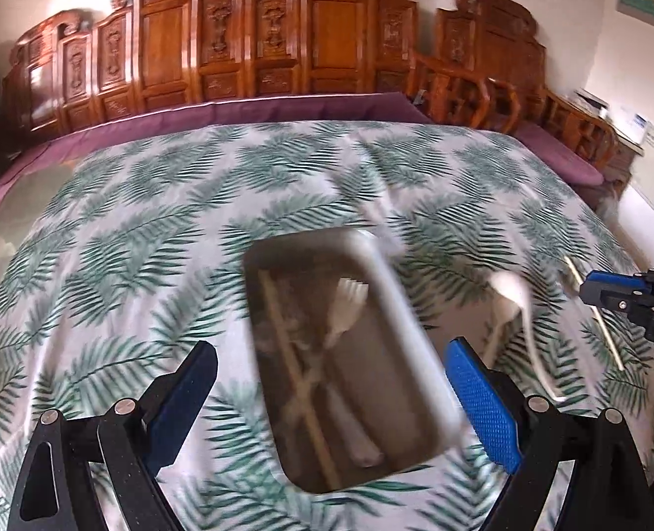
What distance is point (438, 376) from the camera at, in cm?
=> 18.9 centimetres
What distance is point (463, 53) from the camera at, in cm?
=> 103.2 centimetres
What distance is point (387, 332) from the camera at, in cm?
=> 26.5 centimetres
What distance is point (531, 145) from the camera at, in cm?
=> 87.4 centimetres
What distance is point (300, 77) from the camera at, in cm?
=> 104.2 centimetres
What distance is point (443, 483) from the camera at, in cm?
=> 17.6 centimetres
